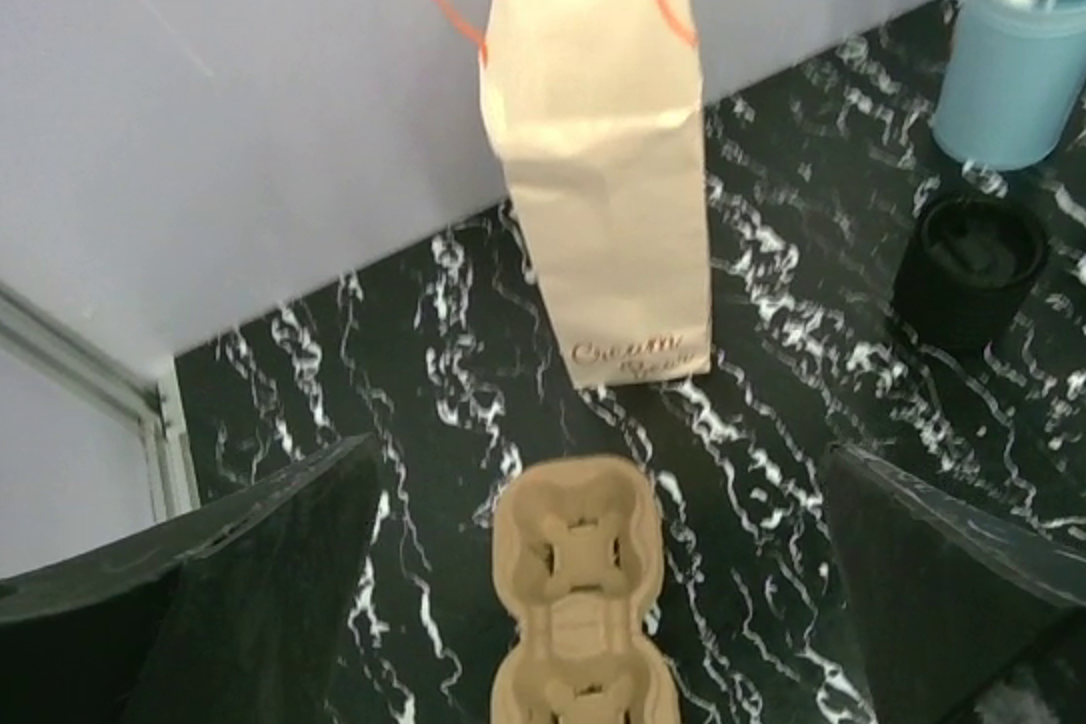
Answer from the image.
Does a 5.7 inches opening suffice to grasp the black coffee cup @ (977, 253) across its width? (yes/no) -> Yes.
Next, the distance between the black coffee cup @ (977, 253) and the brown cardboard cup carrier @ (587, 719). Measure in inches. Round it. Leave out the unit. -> 16
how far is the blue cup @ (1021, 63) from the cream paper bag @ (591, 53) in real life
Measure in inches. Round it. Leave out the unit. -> 14
